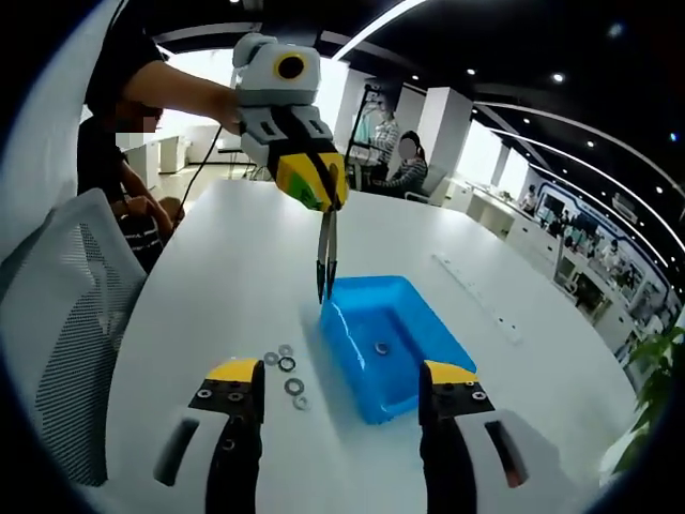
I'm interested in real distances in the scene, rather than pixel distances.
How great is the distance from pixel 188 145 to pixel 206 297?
15.001 feet

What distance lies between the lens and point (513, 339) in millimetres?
306

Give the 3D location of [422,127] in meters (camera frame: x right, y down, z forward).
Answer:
(1.546, -2.637, 3.723)

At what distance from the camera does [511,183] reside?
456.7cm

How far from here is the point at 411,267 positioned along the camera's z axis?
44.1cm

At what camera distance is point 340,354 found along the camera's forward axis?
0.223m

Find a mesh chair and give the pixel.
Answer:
(63,342)

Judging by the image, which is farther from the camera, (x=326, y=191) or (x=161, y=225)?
(x=161, y=225)

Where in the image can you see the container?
[417, 331]

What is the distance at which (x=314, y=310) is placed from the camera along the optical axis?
0.943 feet

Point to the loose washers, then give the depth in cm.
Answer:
[287, 363], 21.2 cm

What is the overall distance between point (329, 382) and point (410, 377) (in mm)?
93

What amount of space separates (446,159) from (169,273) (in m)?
4.590

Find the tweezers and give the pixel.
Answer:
(324, 258)

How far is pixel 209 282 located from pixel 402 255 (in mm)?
376

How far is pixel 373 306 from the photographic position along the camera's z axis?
12.07 inches

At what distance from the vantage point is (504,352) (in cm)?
27.6

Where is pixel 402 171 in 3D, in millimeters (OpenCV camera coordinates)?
(607, -921, 2148)

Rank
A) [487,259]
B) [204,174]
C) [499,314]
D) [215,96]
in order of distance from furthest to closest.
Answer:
1. [204,174]
2. [487,259]
3. [499,314]
4. [215,96]

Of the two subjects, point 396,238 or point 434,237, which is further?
point 434,237

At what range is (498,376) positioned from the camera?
23.5cm
